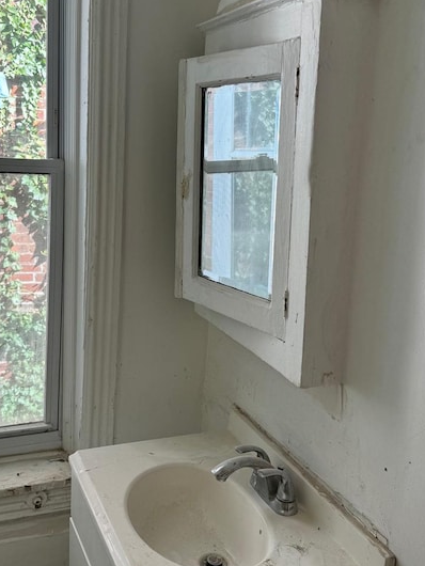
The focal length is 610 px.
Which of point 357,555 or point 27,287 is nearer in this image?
point 357,555

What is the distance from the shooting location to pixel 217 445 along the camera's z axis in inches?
59.5

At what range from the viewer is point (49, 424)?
68.5 inches

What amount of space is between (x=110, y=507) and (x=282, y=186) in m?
0.72

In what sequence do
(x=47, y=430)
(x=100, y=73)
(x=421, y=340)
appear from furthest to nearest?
(x=47, y=430)
(x=100, y=73)
(x=421, y=340)

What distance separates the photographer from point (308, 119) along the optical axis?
1009mm

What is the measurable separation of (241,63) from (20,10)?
68 cm

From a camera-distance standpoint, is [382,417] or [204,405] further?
[204,405]

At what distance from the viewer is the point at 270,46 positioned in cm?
109

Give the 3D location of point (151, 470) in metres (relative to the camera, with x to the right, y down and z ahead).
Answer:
(-0.14, 0.41, 1.39)

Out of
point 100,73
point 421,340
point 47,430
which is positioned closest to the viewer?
point 421,340

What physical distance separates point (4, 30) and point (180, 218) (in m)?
0.65

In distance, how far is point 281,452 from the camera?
1.35m

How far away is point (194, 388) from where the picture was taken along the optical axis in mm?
1742

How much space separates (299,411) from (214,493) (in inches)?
11.3

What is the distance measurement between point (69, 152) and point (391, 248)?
0.93 metres

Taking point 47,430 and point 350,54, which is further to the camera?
point 47,430

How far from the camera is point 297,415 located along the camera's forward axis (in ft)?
4.27

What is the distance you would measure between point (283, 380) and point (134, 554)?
1.53ft

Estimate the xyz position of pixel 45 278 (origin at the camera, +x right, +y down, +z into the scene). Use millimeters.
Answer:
(-451, -15, 1657)

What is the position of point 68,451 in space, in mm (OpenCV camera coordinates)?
(-398, 463, 1728)

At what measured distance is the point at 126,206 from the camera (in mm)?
1551

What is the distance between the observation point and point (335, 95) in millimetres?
1007
